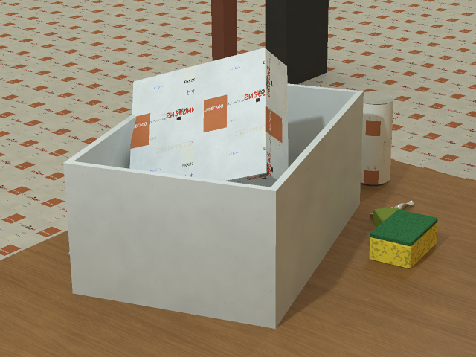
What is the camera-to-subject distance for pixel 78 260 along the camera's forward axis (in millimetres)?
1342

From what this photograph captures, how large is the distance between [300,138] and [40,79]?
3401mm

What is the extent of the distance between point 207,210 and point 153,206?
66mm

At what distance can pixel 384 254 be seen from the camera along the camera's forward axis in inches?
56.11

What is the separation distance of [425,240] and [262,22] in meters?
4.393

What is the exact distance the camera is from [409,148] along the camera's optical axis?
4.017 m

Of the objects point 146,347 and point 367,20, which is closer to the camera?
point 146,347

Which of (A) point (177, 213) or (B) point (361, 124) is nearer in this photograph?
(A) point (177, 213)

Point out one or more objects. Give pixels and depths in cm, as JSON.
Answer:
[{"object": "box", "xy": [215, 120], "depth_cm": 138.7}, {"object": "sponge", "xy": [403, 239], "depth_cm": 140.8}]

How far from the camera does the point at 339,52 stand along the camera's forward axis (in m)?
5.207

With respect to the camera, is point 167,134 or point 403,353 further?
point 167,134

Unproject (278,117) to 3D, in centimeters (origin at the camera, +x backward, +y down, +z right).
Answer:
(-138.2, -7.5, 5.0)

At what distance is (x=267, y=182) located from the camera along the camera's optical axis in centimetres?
135.7

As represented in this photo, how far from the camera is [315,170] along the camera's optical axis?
135.9cm

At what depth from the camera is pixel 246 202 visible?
123.3 centimetres

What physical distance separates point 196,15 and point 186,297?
4.694 m

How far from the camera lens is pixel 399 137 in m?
4.119

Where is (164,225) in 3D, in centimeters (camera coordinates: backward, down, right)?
(-128.1, 5.4, -8.4)
